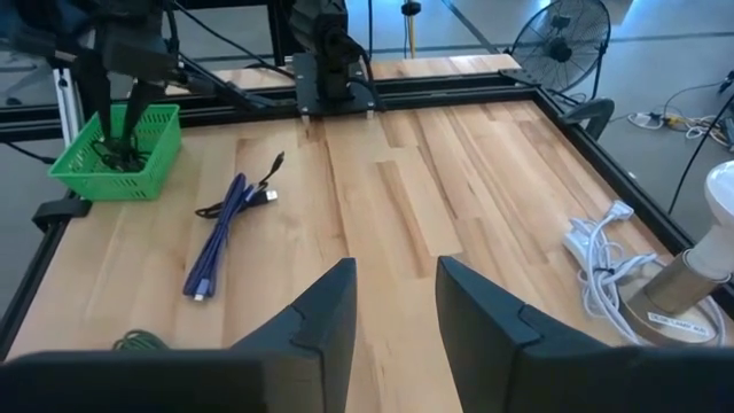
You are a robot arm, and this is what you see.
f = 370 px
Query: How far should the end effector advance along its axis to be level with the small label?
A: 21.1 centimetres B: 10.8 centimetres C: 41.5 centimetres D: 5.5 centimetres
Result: A
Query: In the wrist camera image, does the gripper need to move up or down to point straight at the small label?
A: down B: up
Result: A
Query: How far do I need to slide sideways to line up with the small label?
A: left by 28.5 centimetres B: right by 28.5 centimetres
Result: B
